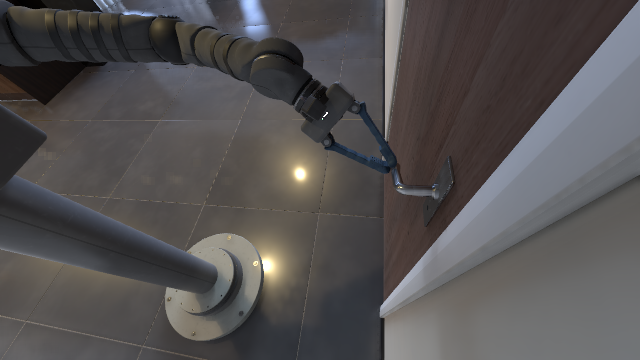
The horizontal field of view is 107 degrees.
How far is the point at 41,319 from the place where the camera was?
1371 millimetres

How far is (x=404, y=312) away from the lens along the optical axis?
1.907 ft

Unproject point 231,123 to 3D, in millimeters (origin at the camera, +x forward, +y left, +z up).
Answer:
(2036, 753, 481)

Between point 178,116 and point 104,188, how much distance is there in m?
0.820

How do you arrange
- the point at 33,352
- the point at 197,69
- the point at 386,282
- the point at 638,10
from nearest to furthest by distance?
the point at 638,10, the point at 386,282, the point at 33,352, the point at 197,69

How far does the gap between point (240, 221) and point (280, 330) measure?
66.8cm

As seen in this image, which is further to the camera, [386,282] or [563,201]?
[386,282]

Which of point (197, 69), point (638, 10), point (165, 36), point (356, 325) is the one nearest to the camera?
point (638, 10)

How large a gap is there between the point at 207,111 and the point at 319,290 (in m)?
1.822

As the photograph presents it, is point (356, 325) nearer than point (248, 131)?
Yes

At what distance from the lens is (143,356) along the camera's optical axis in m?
1.199

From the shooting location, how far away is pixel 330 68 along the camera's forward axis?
88.64 inches

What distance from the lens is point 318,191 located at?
1.562 metres

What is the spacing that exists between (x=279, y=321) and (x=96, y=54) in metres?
1.223

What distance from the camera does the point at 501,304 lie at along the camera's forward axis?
0.181 meters

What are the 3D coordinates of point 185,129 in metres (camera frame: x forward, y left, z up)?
(2.079, 1.169, 0.439)

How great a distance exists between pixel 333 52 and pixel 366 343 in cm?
239.7

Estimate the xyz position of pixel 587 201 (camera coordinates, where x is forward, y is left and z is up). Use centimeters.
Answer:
(11.3, -12.6, -1.0)

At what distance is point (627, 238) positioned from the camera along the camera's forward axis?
3.79 inches

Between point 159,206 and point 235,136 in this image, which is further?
point 235,136

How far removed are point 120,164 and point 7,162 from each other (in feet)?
5.936

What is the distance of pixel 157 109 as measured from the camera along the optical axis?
7.524 ft

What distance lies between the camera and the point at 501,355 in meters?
0.178
